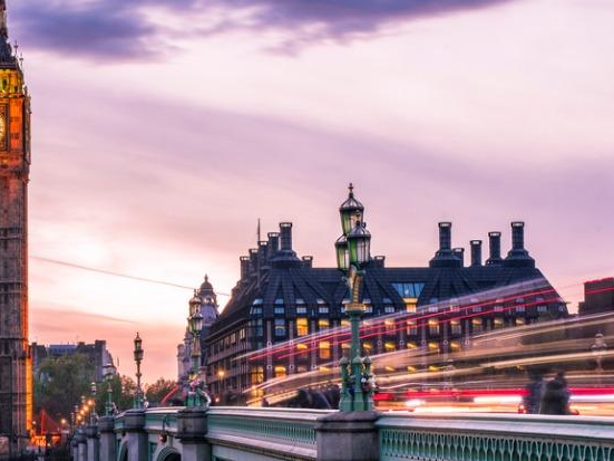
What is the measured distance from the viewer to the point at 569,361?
2753 inches

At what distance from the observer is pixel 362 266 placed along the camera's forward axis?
2339 centimetres

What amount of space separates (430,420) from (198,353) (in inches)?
1139

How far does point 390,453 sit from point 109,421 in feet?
193

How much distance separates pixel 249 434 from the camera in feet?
108

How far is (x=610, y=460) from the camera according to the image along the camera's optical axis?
13.4 meters

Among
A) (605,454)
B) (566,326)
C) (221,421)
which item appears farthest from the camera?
(566,326)

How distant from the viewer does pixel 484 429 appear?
54.7ft

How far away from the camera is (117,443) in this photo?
7816 centimetres

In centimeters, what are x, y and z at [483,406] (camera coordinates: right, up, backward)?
(447, -448, -4308)

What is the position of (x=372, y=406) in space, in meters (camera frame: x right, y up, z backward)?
(0.89, -2.38, -22.85)

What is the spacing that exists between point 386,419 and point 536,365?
86.6 ft

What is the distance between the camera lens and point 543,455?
1500 cm

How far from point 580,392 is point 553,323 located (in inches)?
794

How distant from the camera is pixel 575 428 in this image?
14.2 m

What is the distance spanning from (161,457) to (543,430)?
124ft

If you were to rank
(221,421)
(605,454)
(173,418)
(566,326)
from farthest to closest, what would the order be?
(566,326) → (173,418) → (221,421) → (605,454)

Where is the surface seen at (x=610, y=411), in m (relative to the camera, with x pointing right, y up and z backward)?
(5.21, -3.11, -29.30)

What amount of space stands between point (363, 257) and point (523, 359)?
45039 millimetres

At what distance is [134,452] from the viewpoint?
59237mm

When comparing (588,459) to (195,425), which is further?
(195,425)

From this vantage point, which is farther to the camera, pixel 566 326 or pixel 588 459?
pixel 566 326
